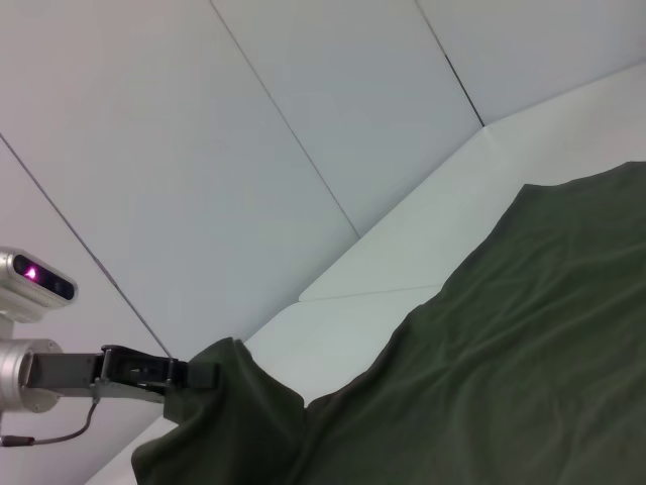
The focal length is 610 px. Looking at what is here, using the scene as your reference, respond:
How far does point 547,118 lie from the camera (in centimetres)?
103.6

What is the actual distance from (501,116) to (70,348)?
892 millimetres

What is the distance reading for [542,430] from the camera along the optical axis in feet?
1.25

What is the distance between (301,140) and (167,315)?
371 millimetres

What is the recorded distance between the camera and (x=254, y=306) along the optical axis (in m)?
0.97

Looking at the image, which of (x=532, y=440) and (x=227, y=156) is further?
(x=227, y=156)

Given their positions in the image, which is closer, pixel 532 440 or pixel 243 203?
pixel 532 440

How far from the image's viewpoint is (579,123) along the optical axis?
35.85 inches

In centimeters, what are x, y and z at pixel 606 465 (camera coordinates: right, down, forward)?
(14.8, 11.7, 33.0)

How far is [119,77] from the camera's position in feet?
2.94

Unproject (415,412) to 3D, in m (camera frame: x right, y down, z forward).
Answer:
(0.068, 0.130, 0.478)

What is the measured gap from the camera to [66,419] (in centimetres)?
81.8

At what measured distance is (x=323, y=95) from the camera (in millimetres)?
1081

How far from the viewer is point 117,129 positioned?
2.922 feet

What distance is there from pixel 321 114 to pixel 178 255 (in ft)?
1.18

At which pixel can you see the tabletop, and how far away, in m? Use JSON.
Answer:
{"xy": [404, 254], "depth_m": 0.857}

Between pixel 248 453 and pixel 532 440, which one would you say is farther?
pixel 248 453

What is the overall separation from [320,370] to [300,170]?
1.499 ft
